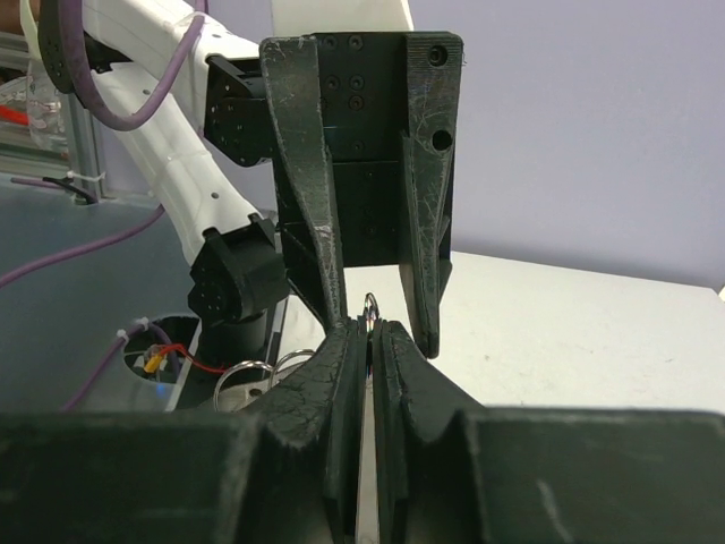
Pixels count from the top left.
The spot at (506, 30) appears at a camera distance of 59 centimeters.
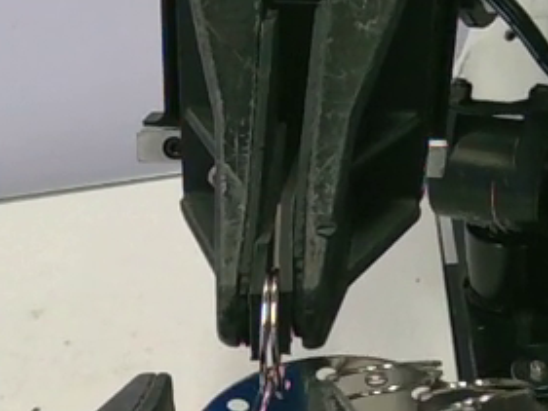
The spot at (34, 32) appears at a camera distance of 82 centimeters.
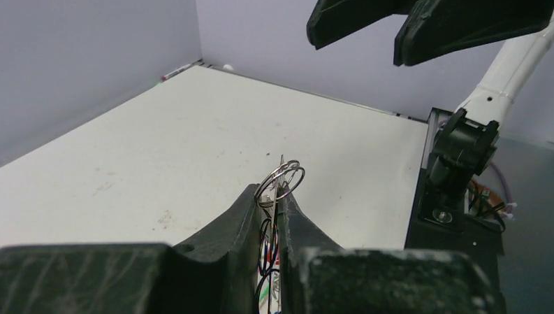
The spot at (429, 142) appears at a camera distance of 67 centimeters.
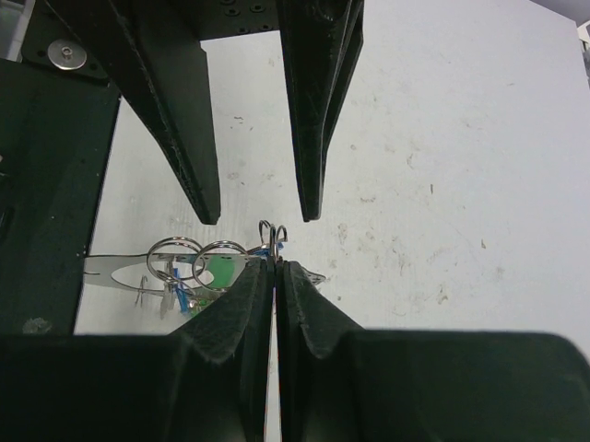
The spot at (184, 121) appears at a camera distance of 14 centimeters.
